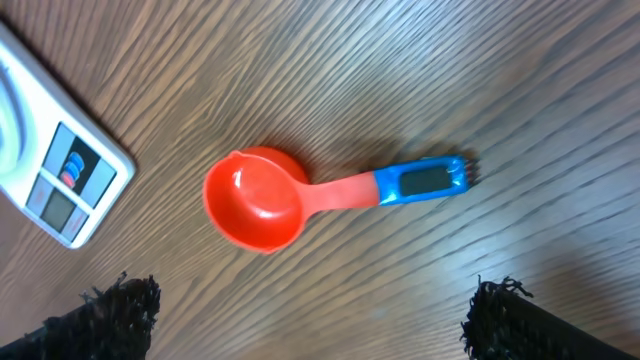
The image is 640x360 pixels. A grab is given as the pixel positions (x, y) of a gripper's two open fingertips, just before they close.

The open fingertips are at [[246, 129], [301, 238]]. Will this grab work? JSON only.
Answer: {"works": true}

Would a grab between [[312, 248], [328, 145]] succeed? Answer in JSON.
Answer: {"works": true}

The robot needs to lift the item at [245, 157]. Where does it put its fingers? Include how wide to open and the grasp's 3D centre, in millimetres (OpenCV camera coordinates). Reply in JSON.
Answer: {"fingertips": [[254, 119], [323, 234]], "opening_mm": 86, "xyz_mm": [-17, 0, 207]}

